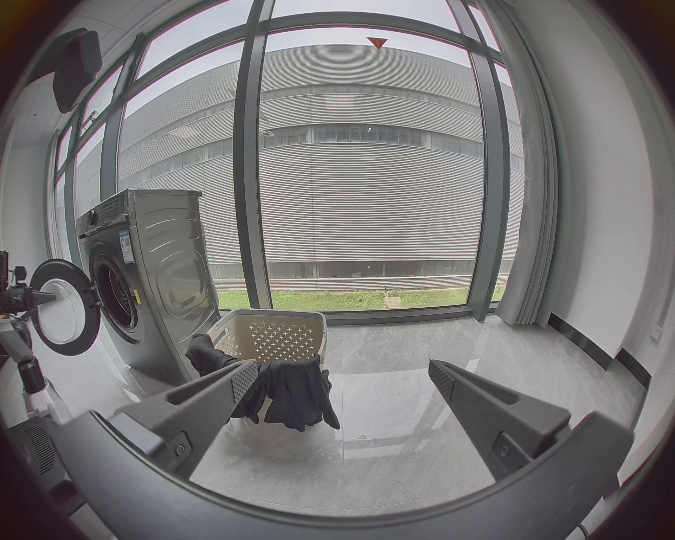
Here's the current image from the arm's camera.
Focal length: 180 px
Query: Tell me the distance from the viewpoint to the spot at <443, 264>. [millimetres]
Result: 1102 millimetres
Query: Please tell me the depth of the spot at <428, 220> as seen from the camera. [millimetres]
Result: 1010 millimetres
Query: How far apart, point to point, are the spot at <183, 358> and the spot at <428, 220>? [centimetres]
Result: 142 centimetres
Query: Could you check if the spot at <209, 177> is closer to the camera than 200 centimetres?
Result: yes
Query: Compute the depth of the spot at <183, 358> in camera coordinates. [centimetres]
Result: 56 centimetres
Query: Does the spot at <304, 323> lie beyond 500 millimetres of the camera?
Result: yes
